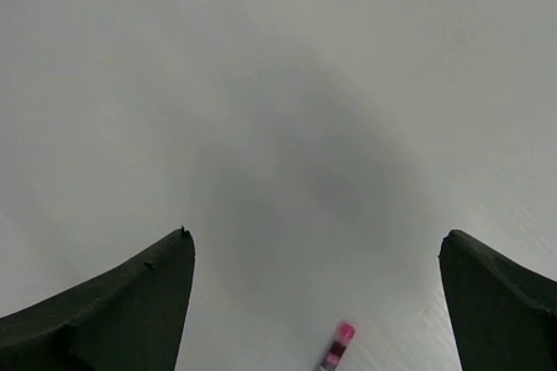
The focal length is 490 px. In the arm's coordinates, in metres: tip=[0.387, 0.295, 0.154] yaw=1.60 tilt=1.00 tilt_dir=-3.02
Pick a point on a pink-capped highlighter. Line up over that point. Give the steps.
Pink-capped highlighter: pixel (343, 335)
Spot straight below the gripper: (356, 238)
Gap right in the image: about -0.009 m
Gap up in the image: about -0.061 m
Image right, in the arm's axes = (cos(yaw), sin(yaw)) = (cos(1.60), sin(1.60)) = (-0.029, 1.000)
Image up, in the arm's axes = (-sin(yaw), cos(yaw)) = (-1.000, -0.029)
Move = gap right * image right + gap up * image up = -0.009 * (-0.029, 1.000) + (-0.061) * (-1.000, -0.029) = (0.061, -0.007) m
Target = tip + move = (0.387, 0.295) + (0.061, -0.007) = (0.448, 0.288) m
Distance to move = sqrt(0.061^2 + (-0.007)^2) = 0.061 m
Lined up to begin with (within 0.02 m)? 0.061 >= 0.02, so no
